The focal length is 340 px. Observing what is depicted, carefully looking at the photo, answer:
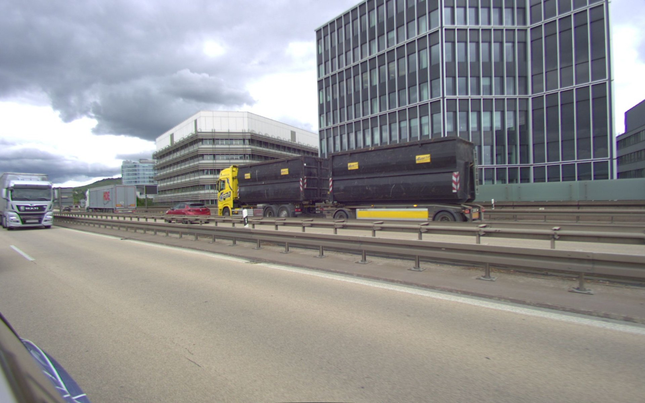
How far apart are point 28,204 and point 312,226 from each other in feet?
79.4

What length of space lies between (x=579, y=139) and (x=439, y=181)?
36.1 m

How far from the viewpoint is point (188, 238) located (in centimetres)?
1425

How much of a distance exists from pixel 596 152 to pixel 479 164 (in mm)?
35700

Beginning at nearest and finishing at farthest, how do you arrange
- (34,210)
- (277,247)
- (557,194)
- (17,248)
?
1. (277,247)
2. (17,248)
3. (557,194)
4. (34,210)

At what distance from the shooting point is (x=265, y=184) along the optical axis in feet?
68.9

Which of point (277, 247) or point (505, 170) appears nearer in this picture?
point (277, 247)

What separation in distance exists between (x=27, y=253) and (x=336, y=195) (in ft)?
43.4

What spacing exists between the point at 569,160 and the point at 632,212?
29.3 meters

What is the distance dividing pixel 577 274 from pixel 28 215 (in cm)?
3104

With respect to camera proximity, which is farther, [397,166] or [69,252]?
[397,166]

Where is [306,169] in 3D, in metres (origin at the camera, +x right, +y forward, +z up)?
(-0.59, 18.39, 1.65)

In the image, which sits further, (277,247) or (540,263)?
(277,247)

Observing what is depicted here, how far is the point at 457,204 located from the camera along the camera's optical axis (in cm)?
1370

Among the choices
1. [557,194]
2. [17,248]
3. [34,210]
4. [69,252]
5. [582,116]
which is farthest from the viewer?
[582,116]

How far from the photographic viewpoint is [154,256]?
1042 centimetres

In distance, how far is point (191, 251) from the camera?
11340 mm

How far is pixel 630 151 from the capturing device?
2852 inches

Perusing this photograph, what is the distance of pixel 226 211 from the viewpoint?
21.0m

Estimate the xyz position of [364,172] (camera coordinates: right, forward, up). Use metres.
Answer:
(2.26, 16.03, 1.28)

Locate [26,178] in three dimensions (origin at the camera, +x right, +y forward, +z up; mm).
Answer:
(-22501, 25880, 1644)

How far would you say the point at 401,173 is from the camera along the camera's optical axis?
48.1 feet

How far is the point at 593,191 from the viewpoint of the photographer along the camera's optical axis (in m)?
16.9
